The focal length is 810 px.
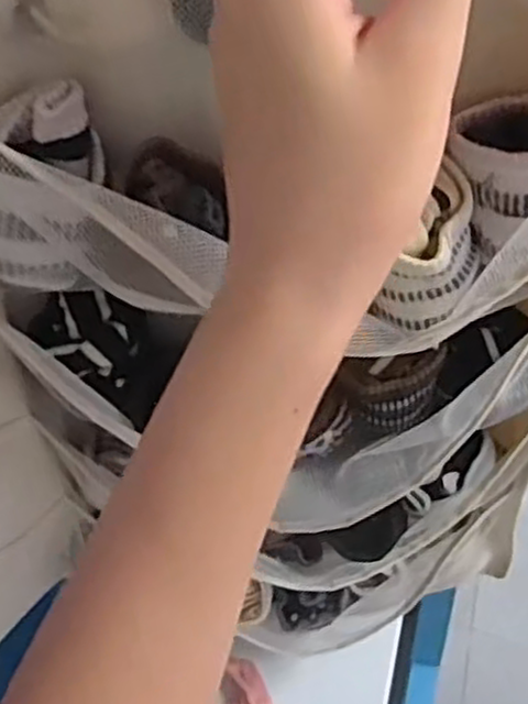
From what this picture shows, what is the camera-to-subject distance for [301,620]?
56.4 cm

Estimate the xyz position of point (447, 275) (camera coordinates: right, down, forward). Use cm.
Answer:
(7.8, -3.1, 34.5)

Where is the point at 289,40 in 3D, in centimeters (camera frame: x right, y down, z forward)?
(0.6, -6.6, 17.9)

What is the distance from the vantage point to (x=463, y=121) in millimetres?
348

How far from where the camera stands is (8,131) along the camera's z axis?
31.7cm

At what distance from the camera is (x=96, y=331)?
391mm

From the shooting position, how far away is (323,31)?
0.179m

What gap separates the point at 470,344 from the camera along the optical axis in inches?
16.38

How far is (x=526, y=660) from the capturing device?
1.452 metres

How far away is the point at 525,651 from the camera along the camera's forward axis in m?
1.458

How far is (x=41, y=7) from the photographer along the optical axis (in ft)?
0.946
